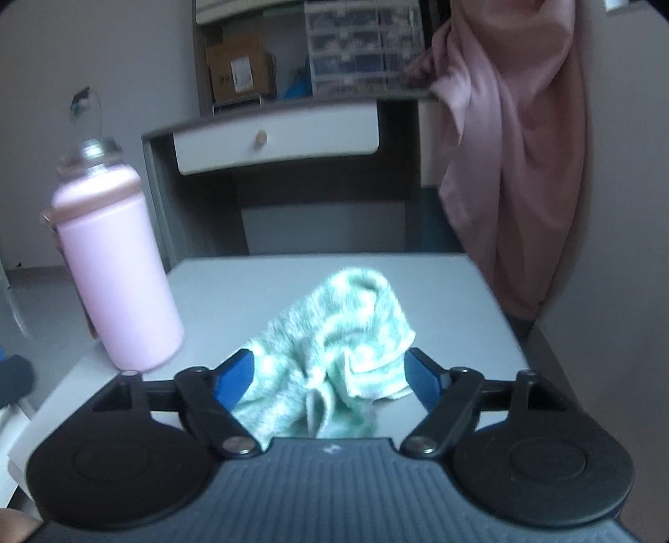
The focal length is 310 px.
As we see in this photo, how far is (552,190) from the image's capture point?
23.91 inches

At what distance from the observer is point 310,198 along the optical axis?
1430 millimetres

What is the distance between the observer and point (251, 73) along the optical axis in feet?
3.418

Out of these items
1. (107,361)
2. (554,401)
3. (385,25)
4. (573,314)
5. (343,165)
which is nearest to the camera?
(554,401)

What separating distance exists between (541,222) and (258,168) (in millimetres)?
1206

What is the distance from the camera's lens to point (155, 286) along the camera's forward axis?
0.742 ft

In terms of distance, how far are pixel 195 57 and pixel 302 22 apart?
19.20 inches

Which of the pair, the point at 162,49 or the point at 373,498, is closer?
the point at 373,498

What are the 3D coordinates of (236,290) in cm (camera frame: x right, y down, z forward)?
(-11.4, 1.5, 35.9)

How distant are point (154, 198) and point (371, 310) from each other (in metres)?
0.954

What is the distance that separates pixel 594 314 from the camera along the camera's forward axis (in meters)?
0.555

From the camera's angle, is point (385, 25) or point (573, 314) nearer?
point (573, 314)

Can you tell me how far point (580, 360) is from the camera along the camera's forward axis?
1.965ft

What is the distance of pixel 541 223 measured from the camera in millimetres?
645

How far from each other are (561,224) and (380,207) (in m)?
0.872

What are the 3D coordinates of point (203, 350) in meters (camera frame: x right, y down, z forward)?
(-0.117, 0.066, 0.261)

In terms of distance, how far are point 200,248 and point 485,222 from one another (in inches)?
39.56

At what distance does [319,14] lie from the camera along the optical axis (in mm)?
794

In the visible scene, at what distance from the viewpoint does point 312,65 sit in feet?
2.953

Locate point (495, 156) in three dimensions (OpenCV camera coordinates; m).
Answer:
(0.383, -0.286, 0.623)

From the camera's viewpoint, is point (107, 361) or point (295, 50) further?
point (295, 50)

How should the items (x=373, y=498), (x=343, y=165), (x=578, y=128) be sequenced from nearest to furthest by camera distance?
1. (x=373, y=498)
2. (x=578, y=128)
3. (x=343, y=165)

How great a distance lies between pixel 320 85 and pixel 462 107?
0.555 m
